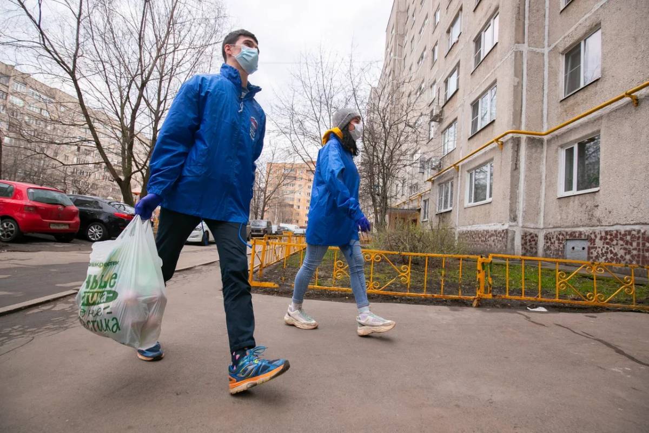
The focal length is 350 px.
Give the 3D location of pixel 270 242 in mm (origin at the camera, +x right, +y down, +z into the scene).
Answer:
(-883, 421, 5758)

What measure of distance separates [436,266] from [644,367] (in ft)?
15.2

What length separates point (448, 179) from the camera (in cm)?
1502

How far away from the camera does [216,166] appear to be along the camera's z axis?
197 centimetres

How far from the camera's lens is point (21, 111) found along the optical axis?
1584cm

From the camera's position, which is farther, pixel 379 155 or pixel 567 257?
pixel 379 155

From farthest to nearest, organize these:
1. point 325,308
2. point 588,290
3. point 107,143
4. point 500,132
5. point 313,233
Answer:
point 107,143, point 500,132, point 588,290, point 325,308, point 313,233

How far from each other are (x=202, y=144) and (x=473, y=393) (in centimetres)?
205

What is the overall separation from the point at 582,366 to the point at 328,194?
2.17 metres

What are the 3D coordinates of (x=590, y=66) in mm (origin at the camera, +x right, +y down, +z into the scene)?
(6350, -3565, 8367)

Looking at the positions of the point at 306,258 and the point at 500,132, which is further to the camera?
the point at 500,132

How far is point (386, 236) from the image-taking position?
288 inches

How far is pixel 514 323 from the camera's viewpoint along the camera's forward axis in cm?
345

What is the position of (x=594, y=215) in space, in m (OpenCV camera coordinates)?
(5.89, -0.03, 7.65)

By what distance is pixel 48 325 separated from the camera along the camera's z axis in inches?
109

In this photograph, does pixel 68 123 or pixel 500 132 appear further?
pixel 68 123

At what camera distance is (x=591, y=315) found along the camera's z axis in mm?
3883

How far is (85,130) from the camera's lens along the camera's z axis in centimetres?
1630

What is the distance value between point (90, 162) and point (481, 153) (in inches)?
644

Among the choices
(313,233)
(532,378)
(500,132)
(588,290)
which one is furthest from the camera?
(500,132)

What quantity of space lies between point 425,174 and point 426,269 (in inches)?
583

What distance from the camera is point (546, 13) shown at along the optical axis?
10.0 metres

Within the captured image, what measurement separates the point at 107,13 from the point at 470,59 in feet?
47.6
